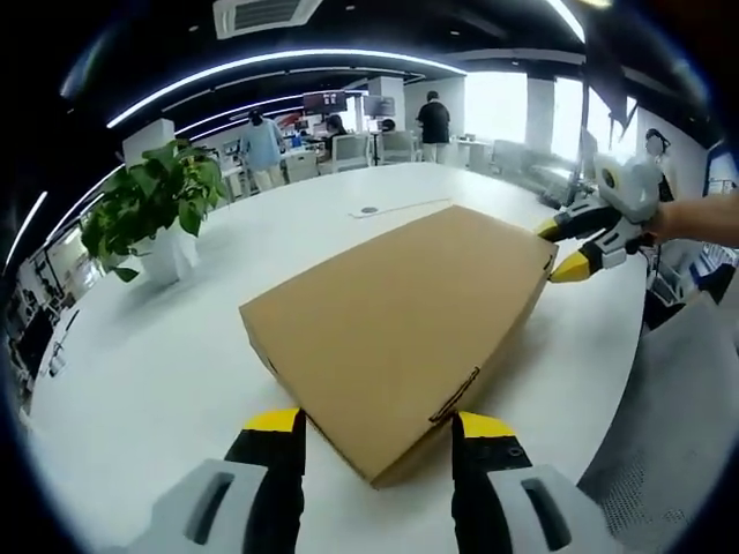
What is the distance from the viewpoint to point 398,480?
0.485ft

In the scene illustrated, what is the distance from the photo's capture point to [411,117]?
4.404 meters

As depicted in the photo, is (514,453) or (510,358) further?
(510,358)

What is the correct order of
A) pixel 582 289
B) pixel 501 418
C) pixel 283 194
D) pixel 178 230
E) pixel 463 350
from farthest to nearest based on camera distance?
pixel 283 194 → pixel 178 230 → pixel 582 289 → pixel 501 418 → pixel 463 350

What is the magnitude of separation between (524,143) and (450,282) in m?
4.835

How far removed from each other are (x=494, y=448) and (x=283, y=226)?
1.908 ft

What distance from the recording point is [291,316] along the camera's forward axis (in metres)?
0.145

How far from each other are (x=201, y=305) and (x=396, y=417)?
378mm

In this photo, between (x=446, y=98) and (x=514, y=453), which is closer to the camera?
(x=514, y=453)

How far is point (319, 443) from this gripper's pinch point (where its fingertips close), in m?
0.096

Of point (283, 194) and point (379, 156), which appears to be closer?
point (283, 194)

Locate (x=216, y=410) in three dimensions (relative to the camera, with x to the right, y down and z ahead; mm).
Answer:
(-169, 112, 189)

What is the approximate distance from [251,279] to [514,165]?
4448mm

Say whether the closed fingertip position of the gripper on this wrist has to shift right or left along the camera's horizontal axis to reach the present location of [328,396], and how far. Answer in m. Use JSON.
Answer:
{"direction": "left", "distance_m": 0.022}

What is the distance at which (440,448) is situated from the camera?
163 mm

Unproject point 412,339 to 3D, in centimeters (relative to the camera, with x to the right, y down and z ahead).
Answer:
(1.7, 2.0, 12.6)

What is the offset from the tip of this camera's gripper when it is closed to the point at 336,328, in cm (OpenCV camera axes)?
(-2.2, -3.5, 1.0)

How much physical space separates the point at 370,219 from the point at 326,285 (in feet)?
1.266

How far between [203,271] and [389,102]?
3.811 meters

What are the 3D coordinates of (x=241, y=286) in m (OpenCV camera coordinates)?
(-0.226, -0.024, 0.349)

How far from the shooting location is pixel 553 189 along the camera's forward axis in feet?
5.448

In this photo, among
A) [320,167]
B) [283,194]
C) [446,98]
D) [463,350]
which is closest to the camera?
[463,350]

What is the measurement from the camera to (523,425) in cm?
16.9

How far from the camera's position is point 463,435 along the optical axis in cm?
8.4

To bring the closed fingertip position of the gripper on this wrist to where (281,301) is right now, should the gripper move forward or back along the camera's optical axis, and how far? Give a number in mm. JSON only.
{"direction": "forward", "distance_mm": 32}

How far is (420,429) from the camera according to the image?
0.301 feet

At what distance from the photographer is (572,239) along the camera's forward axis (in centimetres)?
44.5
